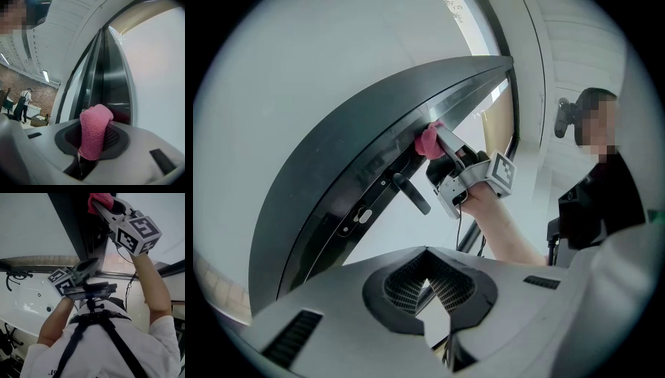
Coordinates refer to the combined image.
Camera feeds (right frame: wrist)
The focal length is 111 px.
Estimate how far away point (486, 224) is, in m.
0.192
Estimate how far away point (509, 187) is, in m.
0.172
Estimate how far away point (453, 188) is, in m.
0.187
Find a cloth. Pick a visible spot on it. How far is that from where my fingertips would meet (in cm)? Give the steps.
Where the fingertips would meet: pixel (438, 236), depth ~ 11.0 cm
Cloth: pixel (430, 140), depth ~ 20.5 cm
Ahead = object depth - fingertip depth = 20.5 - 11.0 = 9.5 cm
Right of the fingertips ~ -0.9 cm
Down from the fingertips ~ -13.9 cm
Total distance = sqrt(ahead**2 + right**2 + down**2) = sqrt(9.5**2 + (-0.9)**2 + (-13.9)**2) = 16.9 cm
